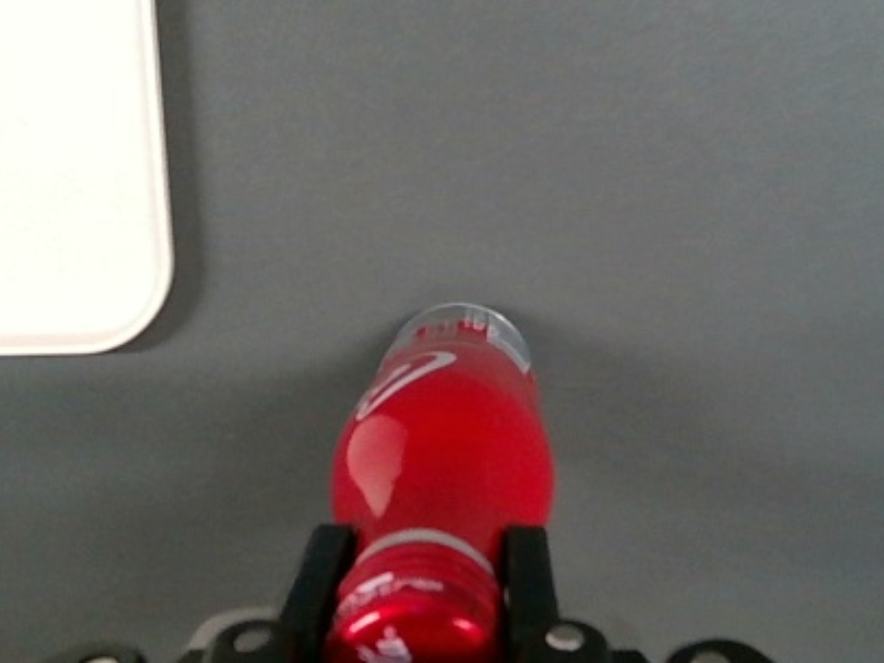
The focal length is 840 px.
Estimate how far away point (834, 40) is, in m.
0.305
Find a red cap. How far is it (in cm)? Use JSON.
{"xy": [413, 653], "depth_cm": 11.3}
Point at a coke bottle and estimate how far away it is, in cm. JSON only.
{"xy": [444, 459], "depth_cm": 16.3}
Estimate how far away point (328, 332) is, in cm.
31.7
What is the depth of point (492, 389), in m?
0.194
